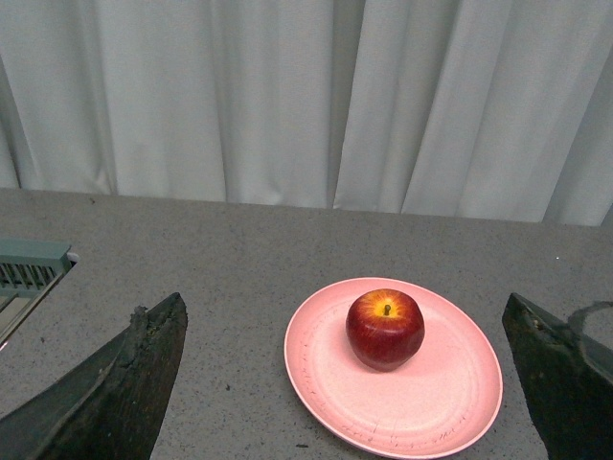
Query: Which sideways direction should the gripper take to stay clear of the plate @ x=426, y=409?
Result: left
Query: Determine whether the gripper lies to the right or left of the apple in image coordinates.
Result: left
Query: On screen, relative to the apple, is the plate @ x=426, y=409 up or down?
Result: down
